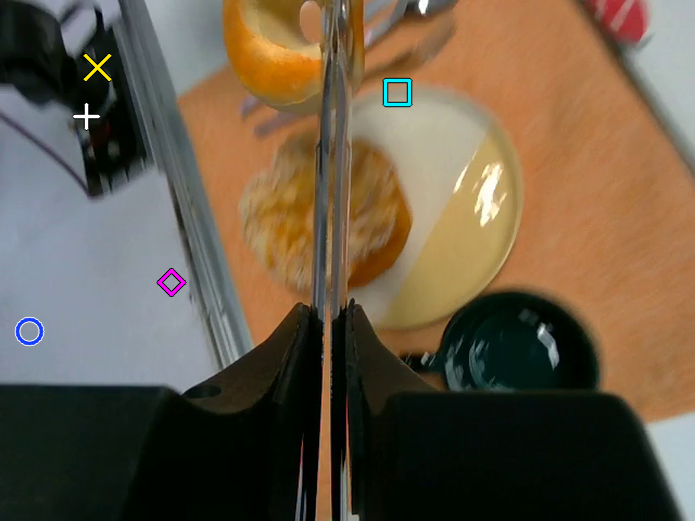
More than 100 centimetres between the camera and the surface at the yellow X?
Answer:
no
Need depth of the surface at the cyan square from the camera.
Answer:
approximately 37.8 centimetres
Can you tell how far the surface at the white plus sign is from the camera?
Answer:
approximately 52.3 centimetres
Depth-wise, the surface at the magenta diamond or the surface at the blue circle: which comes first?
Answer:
the surface at the magenta diamond
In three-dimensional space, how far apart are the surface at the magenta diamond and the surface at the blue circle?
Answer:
approximately 24.0 centimetres
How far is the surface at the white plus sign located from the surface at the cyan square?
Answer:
approximately 39.9 centimetres
